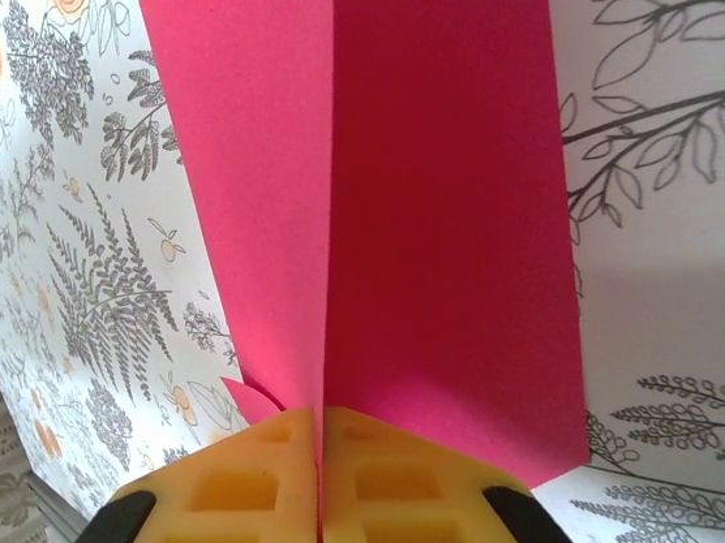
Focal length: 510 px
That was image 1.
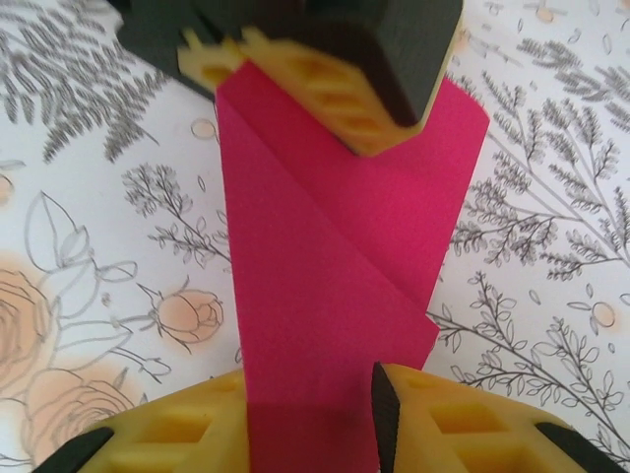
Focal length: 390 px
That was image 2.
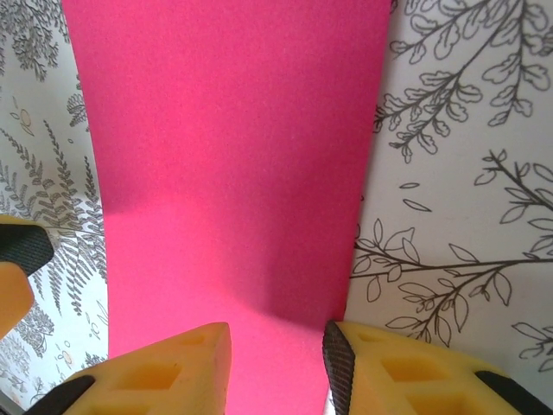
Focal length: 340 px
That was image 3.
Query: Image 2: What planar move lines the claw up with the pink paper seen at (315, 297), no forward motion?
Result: 0.2 centimetres to the left and 1.5 centimetres up, then it's aligned.
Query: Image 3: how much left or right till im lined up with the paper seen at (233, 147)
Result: Something like 1.3 centimetres to the left.
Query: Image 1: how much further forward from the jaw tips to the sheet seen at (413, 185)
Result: It's 1.7 centimetres.
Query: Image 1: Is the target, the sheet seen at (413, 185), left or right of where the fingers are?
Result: Right, no doubt.
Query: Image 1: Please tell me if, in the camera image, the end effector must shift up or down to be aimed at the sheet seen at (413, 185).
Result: Camera frame says up.
